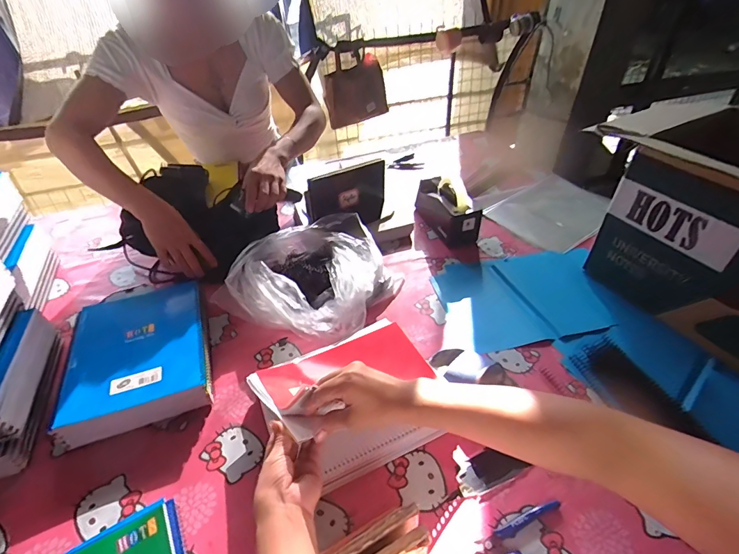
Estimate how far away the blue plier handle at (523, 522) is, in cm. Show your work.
Endpoints: (497, 537), (558, 500)
Actual size ≈ 8.8 cm
Size in the image = √((558 - 497)² + (537 - 500)²) = 71 px
Focal length ≈ 390 px
Distance from the camera = focal length · actual size / size in the image = 390 · 8.8 / 71 = 48.3 cm
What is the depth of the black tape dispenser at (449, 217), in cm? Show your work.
Endpoints: (417, 191), (477, 239)
Actual size ≈ 18.5 cm
Size in the image = √((477 - 417)² + (239 - 191)²) = 77 px
Distance from the camera = focal length · actual size / size in the image = 390 · 18.5 / 77 = 93.7 cm
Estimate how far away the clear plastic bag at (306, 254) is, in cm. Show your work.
Endpoints: (214, 292), (399, 292)
Actual size ≈ 37.5 cm
Size in the image = 399 - 214 = 185 px
Distance from the camera = focal length · actual size / size in the image = 390 · 37.5 / 185 = 79.1 cm
